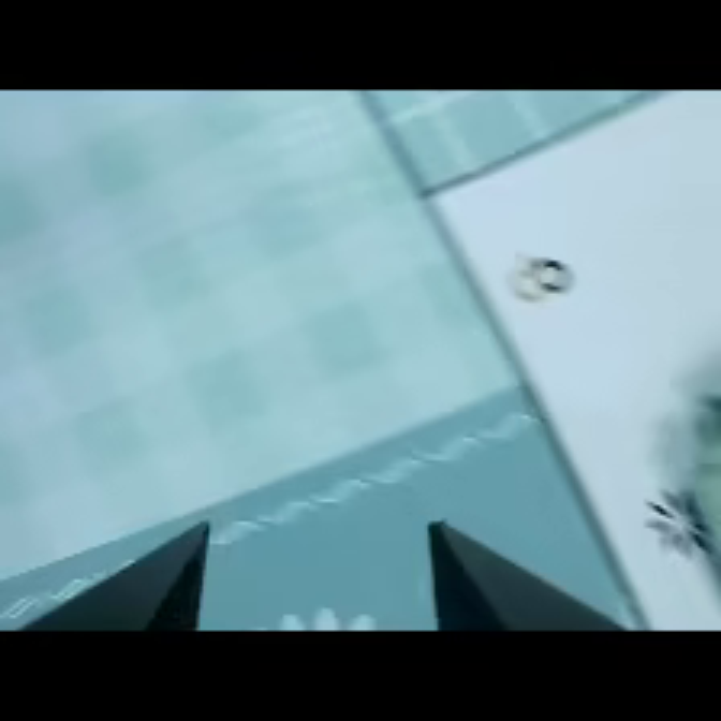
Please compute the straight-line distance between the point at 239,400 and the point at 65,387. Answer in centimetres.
11.2
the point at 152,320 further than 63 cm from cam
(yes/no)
No
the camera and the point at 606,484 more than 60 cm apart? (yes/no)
No
